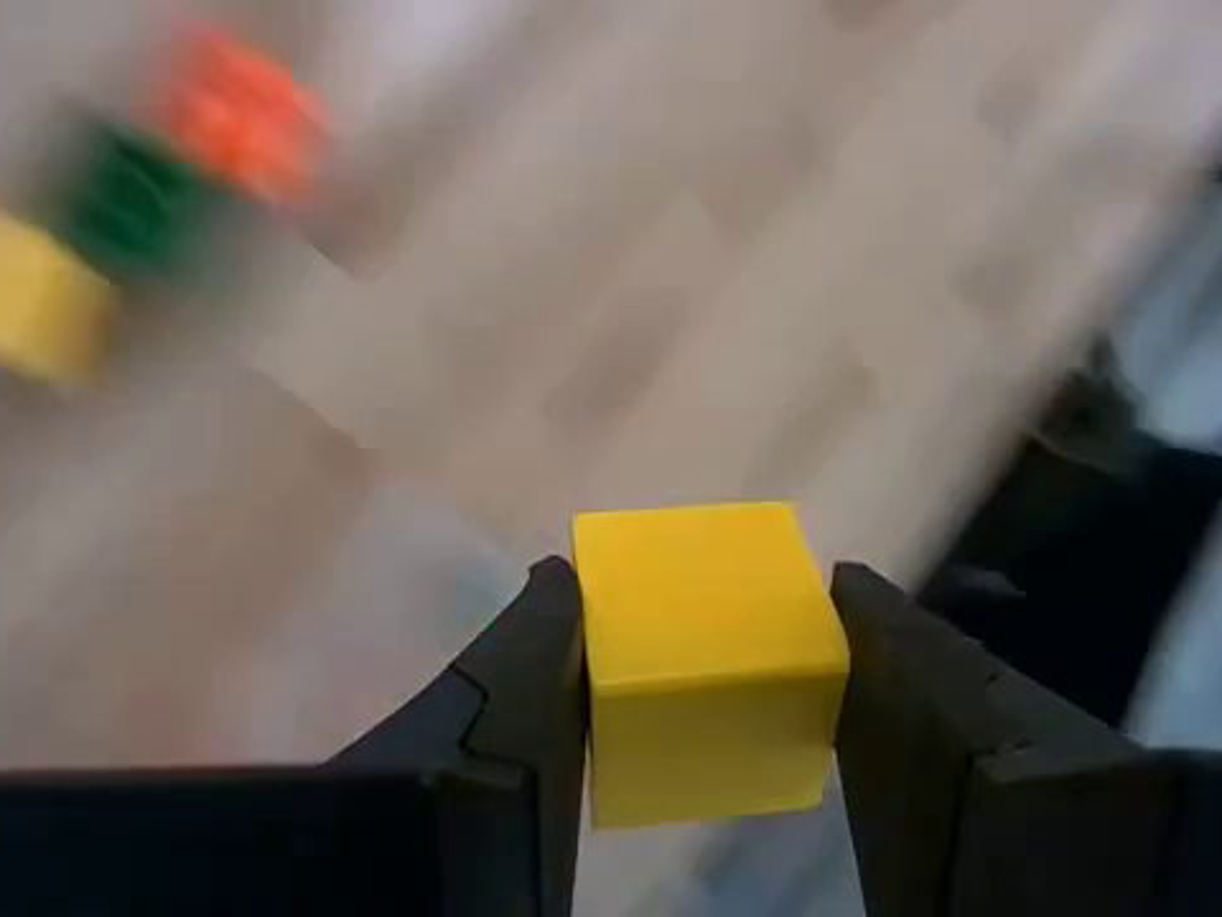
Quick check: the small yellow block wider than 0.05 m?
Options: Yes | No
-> No
